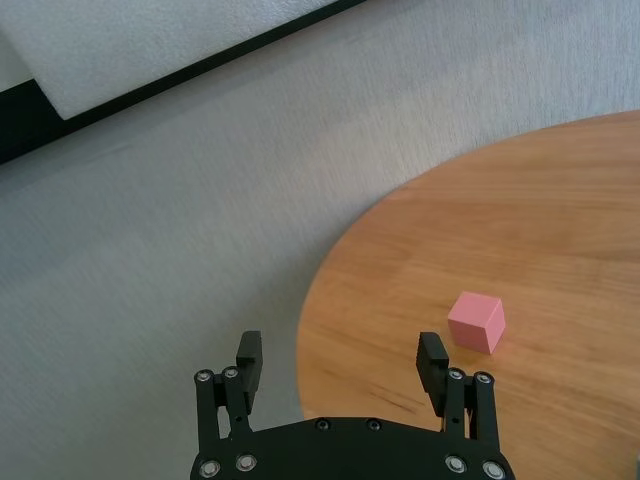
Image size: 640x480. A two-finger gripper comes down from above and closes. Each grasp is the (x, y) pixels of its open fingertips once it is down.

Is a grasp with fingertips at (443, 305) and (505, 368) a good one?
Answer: Yes

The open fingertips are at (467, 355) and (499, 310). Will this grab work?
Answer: Yes

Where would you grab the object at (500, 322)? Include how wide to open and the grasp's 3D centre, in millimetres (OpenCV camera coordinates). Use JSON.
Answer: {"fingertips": [[436, 354], [512, 303]], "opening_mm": 76, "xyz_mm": [125, 66, 306]}

